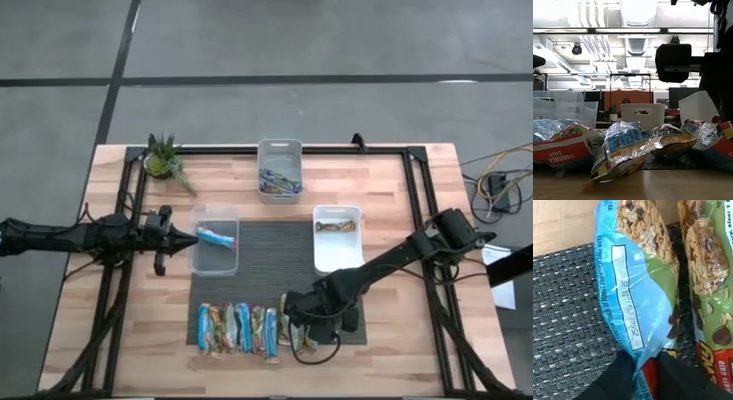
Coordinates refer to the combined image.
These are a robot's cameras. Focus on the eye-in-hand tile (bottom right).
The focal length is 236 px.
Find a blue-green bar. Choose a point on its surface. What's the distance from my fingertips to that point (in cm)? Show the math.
Where the fingertips would meet: pixel (649, 364), depth ≈ 10.9 cm
Blue-green bar: pixel (638, 275), depth ≈ 9.3 cm
Ahead = object depth - fingertip depth = 9.3 - 10.9 = -1.6 cm
Right of the fingertips ≈ -0.6 cm
Down from the fingertips ≈ -3.8 cm
Total distance = √(ahead² + right² + down²) = √((-1.6)² + (-0.6)² + (-3.8)²) = 4.2 cm
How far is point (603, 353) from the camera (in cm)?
11.7
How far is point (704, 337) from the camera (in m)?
0.096
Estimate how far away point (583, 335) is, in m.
0.115
